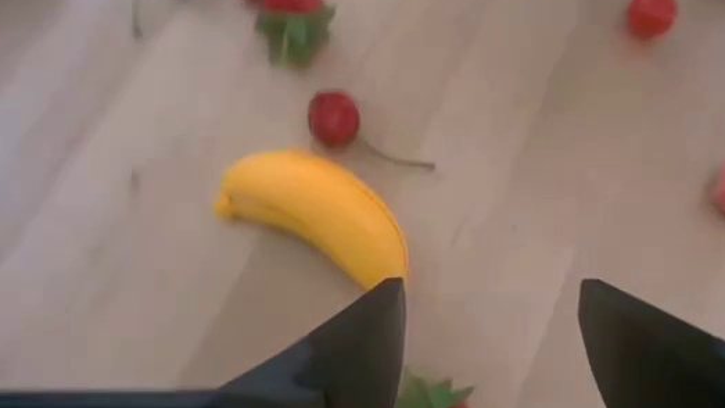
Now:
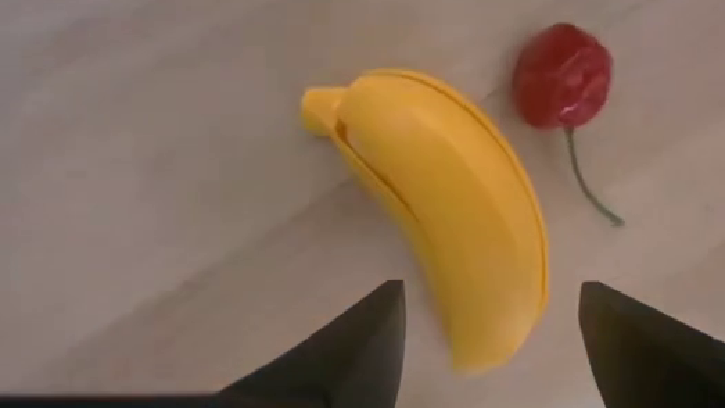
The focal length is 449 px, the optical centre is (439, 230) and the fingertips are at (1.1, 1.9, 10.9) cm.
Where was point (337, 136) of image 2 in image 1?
[228, 204]
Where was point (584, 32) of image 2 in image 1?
[328, 93]
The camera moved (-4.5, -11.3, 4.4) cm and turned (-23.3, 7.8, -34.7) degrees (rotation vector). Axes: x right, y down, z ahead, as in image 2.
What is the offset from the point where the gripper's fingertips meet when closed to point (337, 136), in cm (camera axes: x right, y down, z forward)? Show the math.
Same point in image 1: (228, 204)
Lens distortion: small
Without the rotation = (228, 204) rotated by (23.3, -7.8, 34.7) degrees = (234, -173)
Shift in y = -173 - 136 = -309 px
Pixels from centre = -173 - 230 = -403 px
Depth = (focal length * move down - pixels from centre * move ahead) / shift = (449 * (-11.3) - (-403) * 4.4) / (-309) = (-5073.7 - (-1773.2)) / (-309) = -3300.5 / (-309) = 10.7 cm
Right of the camera = (x - centre x) * depth / focal length = (337 - 439) * 10.7 / 449 = -2.4 cm
Down from the camera = (y - centre y) * depth / focal length = (136 - 230) * 10.7 / 449 = -2.2 cm
From the fingertips = (right, down, depth) - fingertips = (-2.4, -2.2, 10.7) - (1.1, 1.9, 10.9) = (-3.5, -4.1, -0.2) cm
Would the fingertips close on that exact spot? no
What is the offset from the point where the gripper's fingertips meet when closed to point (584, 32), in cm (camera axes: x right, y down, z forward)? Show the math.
Same point in image 1: (328, 93)
Lens distortion: small
Without the rotation = (328, 93) rotated by (23.3, -7.8, 34.7) degrees = (420, -228)
Shift in y = -228 - 32 = -260 px
Pixels from centre = -228 - 230 = -458 px
Depth = (focal length * move down - pixels from centre * move ahead) / shift = (449 * (-11.3) - (-458) * 4.4) / (-260) = (-5073.7 - (-2015.2)) / (-260) = -3058.5 / (-260) = 11.8 cm
Right of the camera = (x - centre x) * depth / focal length = (584 - 439) * 11.8 / 449 = 3.8 cm
Down from the camera = (y - centre y) * depth / focal length = (32 - 230) * 11.8 / 449 = -5.2 cm
From the fingertips = (right, down, depth) - fingertips = (3.8, -5.2, 11.8) - (1.1, 1.9, 10.9) = (2.7, -7.1, 0.9) cm
Would the fingertips close on that exact spot? no
